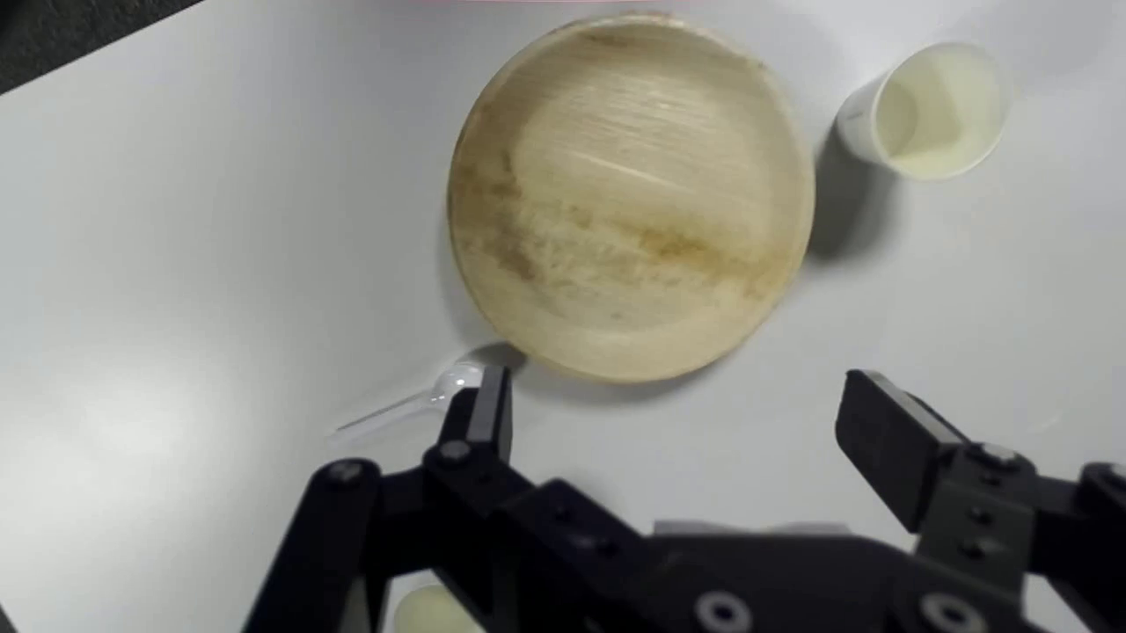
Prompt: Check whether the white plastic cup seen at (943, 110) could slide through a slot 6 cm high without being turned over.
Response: no

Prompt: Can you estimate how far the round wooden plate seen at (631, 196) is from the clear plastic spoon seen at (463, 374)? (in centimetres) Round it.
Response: 20 cm

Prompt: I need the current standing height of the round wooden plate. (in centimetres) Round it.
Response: 6 cm

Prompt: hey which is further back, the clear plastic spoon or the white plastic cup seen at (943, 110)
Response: the clear plastic spoon

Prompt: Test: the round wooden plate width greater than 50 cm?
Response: no

